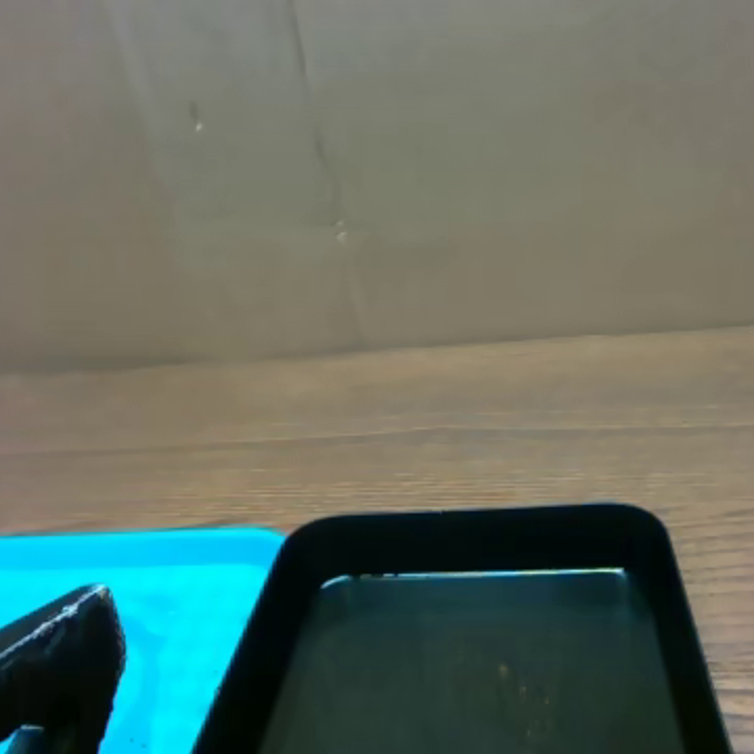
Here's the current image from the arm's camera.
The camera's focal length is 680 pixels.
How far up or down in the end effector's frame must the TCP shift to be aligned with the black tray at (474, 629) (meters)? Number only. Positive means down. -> 0.174
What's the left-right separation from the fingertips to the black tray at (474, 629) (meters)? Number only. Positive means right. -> 0.014
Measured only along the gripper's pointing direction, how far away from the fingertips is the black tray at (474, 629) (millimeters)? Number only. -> 172
